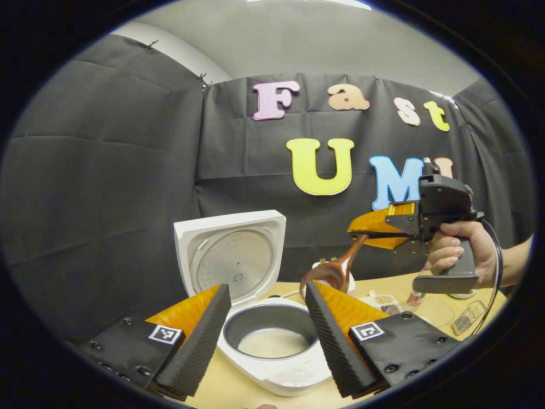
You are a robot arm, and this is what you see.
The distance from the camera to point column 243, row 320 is 35.8 centimetres.
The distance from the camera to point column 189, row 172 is 89.4 centimetres.
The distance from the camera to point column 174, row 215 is 78.5 centimetres.
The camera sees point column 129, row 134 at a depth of 52.9 centimetres.
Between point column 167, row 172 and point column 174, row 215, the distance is 24.2 centimetres.
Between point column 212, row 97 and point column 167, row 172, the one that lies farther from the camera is point column 212, row 97.
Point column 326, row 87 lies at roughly 86.5 centimetres from the camera.
